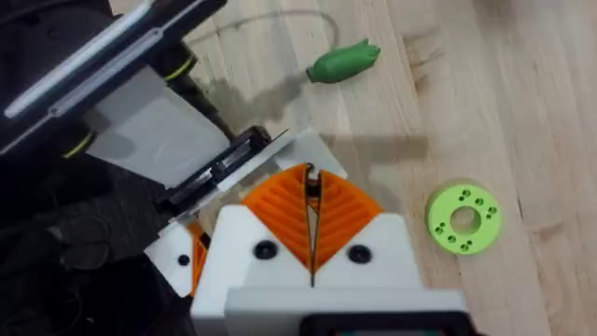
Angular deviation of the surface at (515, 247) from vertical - 90°
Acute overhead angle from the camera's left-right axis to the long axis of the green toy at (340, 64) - 25°
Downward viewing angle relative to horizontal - 82°
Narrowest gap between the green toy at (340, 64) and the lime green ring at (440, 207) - 17.4 centimeters
